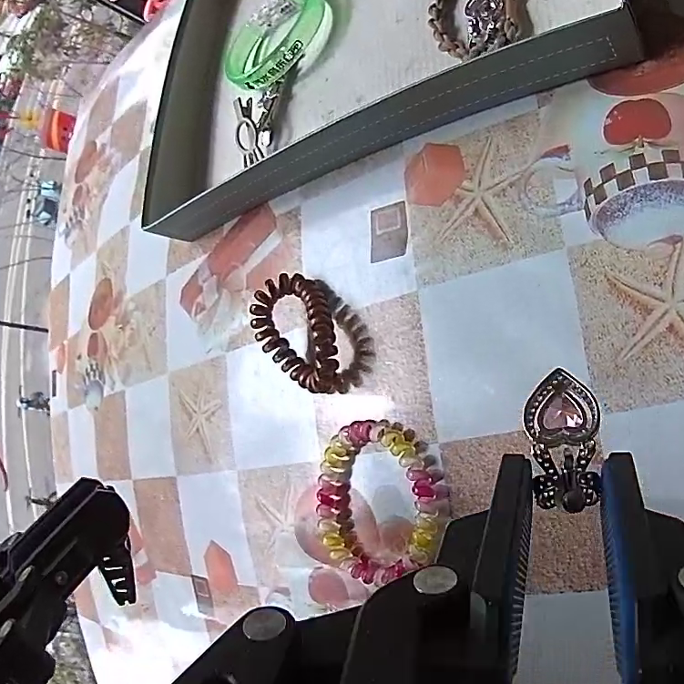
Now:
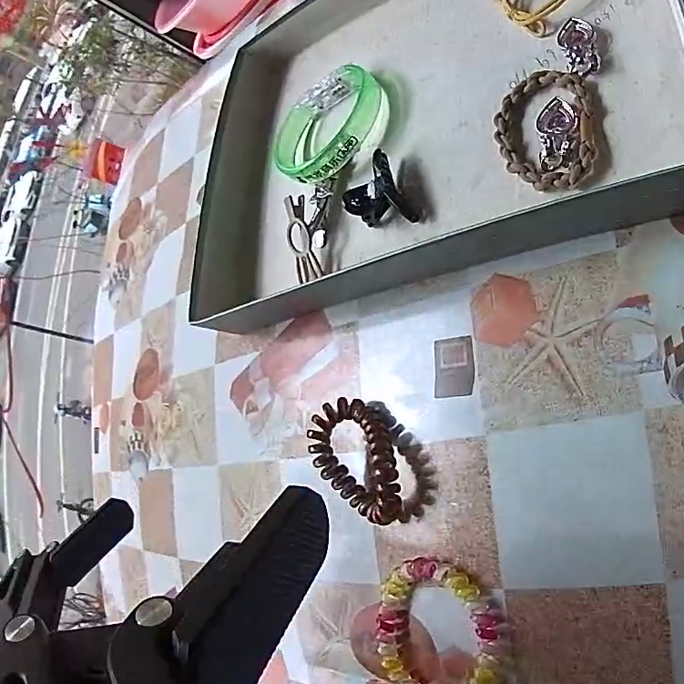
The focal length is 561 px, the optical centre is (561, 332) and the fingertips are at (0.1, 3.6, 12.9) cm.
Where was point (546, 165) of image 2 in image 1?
[473, 42]
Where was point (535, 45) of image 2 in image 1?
out of view
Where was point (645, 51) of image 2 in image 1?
out of view
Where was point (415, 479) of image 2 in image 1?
[353, 349]
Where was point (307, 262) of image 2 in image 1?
[253, 158]
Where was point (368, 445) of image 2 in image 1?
[309, 321]
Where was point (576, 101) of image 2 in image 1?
out of view
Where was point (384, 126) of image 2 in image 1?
[327, 32]
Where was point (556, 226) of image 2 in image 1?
[480, 88]
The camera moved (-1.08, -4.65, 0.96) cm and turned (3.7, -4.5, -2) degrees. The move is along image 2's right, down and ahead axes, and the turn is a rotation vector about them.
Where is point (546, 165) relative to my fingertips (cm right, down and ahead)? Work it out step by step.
Same point in image 1: (473, 42)
Lens distortion: too large to triangulate
Depth ≈ 22.8 cm
Right of the camera ≈ -0.6 cm
Down from the camera ≈ -7.0 cm
From the fingertips = (right, down, depth) - fingertips = (-0.6, -7.0, 22.8) - (0.1, 3.6, 12.9) = (-0.7, -10.6, 9.9) cm
Would closing now pinch that exact spot? no
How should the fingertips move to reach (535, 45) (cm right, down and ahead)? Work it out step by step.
Same point in image 1: out of view, so can't triangulate
Depth ≈ 24.8 cm
Right of the camera ≈ -1.2 cm
Down from the camera ≈ -14.0 cm
From the fingertips = (right, down, depth) - fingertips = (-1.2, -14.0, 24.8) - (0.1, 3.6, 12.9) = (-1.3, -17.6, 11.9) cm
Would closing now pinch that exact spot? no
